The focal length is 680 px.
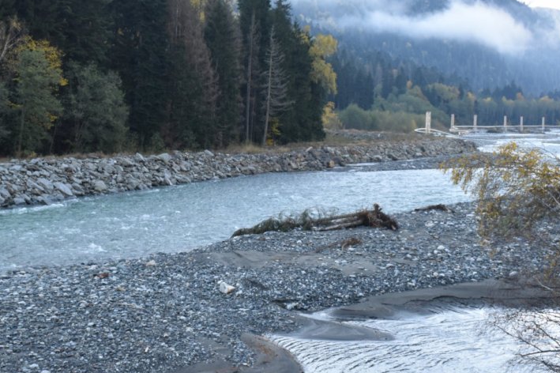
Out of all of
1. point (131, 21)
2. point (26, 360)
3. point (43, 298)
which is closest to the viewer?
point (26, 360)

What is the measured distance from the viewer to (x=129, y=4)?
167ft

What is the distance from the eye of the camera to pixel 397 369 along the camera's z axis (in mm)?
11153

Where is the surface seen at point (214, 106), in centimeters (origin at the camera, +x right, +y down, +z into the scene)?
(-543, -665, 5566)

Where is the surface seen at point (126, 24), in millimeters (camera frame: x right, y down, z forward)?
(-11862, -12591, 51061)

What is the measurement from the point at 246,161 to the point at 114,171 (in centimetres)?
1530

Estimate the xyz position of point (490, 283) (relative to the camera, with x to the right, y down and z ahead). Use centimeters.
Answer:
(474, 218, 1624)

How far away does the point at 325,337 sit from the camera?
12.5 metres

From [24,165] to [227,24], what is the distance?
3121 centimetres

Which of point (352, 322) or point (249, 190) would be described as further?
point (249, 190)

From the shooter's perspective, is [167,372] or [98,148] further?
[98,148]

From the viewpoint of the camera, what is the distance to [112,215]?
88.7ft

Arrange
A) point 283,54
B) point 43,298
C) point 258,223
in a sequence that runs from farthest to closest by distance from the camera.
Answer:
1. point 283,54
2. point 258,223
3. point 43,298

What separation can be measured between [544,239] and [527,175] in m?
0.92

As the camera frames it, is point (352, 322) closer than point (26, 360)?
No

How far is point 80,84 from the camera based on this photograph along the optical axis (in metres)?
43.7

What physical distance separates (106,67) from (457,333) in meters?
40.2

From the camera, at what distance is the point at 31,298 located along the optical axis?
12951 mm

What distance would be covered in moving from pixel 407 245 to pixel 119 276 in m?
8.37

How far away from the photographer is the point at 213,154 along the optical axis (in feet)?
163

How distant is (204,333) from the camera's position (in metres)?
11.9

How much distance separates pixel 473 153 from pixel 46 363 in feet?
21.9

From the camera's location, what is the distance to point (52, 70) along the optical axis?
1566 inches
